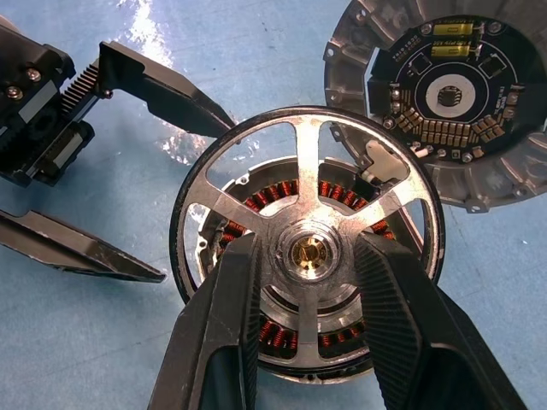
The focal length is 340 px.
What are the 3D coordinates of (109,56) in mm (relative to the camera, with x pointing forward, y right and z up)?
(163, -78, 73)

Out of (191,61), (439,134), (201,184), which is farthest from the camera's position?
(191,61)

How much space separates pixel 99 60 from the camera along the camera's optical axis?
0.16 m

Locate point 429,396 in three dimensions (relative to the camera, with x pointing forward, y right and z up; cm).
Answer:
(6.3, 3.0, -3.6)

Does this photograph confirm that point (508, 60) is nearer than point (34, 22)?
Yes

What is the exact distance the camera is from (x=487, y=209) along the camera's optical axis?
0.13 metres

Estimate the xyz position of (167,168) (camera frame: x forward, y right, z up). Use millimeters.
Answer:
(191, -58, 21)

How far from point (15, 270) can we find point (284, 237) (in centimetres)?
14.2

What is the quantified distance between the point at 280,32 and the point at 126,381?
9.42 inches

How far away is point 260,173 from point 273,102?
0.08 metres

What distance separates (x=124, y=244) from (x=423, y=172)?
14.1 cm

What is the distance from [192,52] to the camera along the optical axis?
0.23 metres

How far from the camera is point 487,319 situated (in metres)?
0.16

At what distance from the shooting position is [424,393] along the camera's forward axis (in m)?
0.06

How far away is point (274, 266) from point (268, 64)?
177 mm

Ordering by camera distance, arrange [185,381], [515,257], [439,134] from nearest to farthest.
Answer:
[185,381] < [439,134] < [515,257]

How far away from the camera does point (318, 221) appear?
0.10 metres

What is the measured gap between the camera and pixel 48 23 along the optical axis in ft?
0.79

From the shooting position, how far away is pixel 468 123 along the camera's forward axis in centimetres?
12.2

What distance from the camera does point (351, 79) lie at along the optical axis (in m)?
0.13

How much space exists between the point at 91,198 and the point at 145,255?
0.05m

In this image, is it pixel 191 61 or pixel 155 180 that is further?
pixel 191 61

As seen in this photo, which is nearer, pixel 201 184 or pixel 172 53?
pixel 201 184
